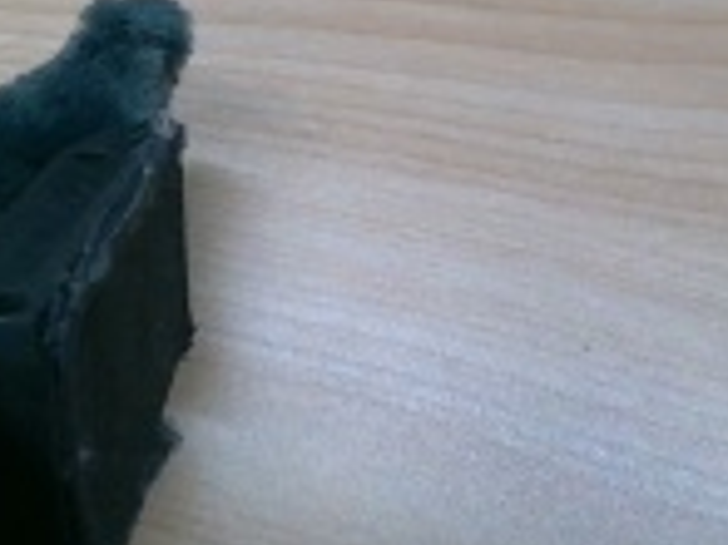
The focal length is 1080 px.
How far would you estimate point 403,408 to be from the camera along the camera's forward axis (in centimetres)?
15.4

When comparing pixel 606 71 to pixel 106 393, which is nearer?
pixel 106 393

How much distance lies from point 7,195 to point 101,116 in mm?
21

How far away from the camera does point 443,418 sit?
153mm

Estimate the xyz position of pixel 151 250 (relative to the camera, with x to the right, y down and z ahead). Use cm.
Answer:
(-1.9, -0.2, 9.6)

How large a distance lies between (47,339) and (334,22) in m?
0.136

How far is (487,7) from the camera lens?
0.646ft

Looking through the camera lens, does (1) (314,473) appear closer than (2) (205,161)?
Yes

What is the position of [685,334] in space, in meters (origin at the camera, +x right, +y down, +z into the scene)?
(0.047, 0.009, 0.157)

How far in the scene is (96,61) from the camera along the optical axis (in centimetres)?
15.1

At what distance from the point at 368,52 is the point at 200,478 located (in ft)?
0.272

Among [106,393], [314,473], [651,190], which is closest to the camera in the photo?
[106,393]

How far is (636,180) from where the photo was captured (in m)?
0.173

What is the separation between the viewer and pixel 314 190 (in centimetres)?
17.6

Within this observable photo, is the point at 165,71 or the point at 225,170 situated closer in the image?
the point at 165,71

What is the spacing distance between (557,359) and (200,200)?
0.063 meters

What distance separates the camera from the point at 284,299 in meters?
0.165

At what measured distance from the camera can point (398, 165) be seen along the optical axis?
0.178m

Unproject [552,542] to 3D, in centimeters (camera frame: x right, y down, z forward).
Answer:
(2.4, 3.4, 14.2)

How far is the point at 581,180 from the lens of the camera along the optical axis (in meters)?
0.174

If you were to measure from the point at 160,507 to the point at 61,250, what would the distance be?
7.6 cm

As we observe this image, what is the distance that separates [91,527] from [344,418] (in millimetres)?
78

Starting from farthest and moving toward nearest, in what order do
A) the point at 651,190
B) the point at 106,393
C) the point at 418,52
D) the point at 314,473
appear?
the point at 418,52 → the point at 651,190 → the point at 314,473 → the point at 106,393
